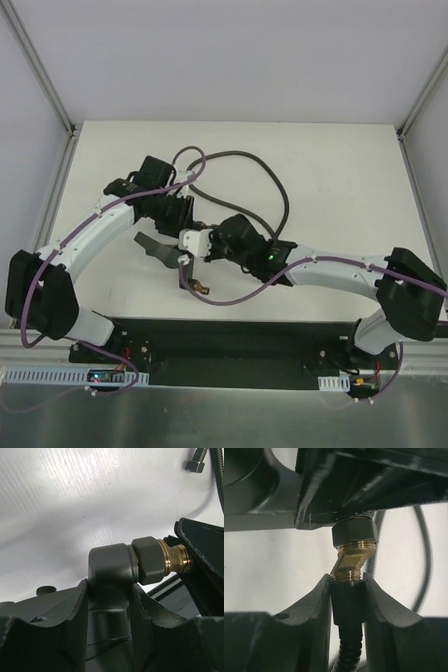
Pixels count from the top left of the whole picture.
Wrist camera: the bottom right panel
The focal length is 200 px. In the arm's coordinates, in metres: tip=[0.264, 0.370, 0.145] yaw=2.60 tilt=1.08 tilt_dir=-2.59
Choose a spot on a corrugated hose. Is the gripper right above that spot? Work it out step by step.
Corrugated hose: pixel (347, 655)
Spot straight below the gripper: (281, 570)
Error right in the image ~ -0.022 m (measured in the arm's xy plane; from this camera angle, the point appears right of the landing spot)
Error up in the image ~ -0.041 m
Image right, in the arm's axes = (cos(yaw), sin(yaw)) = (cos(2.60), sin(2.60)) = (-0.857, 0.516)
Image up, in the arm's axes = (-sin(yaw), cos(yaw)) = (-0.516, -0.857)
Move = error right * image right + error up * image up = -0.022 * (-0.857, 0.516) + (-0.041) * (-0.516, -0.857) = (0.040, 0.024) m
Goal = tip + move = (0.264, 0.370) + (0.040, 0.024) = (0.304, 0.394) m
Length of the move = sqrt(0.040**2 + 0.024**2) = 0.047 m
Lined up (within 0.02 m)? 0.047 >= 0.02, so no
